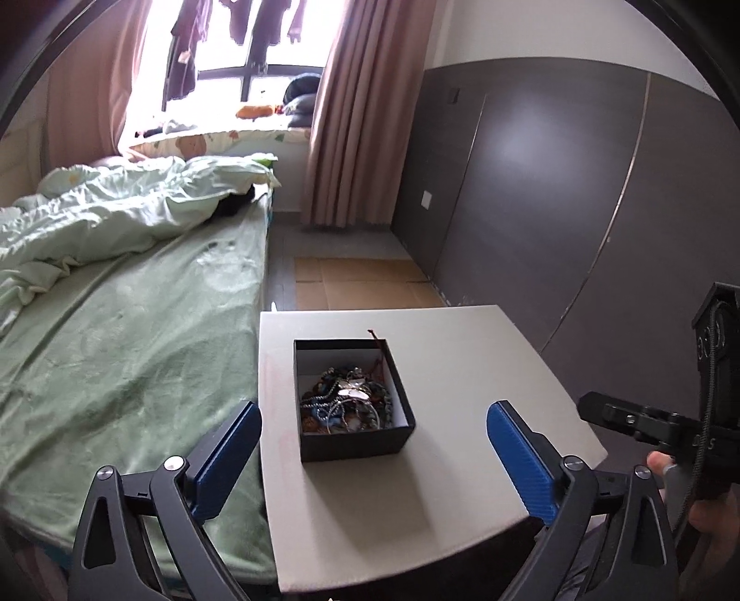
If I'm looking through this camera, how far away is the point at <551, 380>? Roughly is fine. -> Its depth is about 15 in.
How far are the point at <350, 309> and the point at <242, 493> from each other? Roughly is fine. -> They're about 39 in apart.
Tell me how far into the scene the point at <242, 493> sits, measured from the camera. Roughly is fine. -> Approximately 8 in.
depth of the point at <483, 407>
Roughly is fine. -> Maybe 13 in.
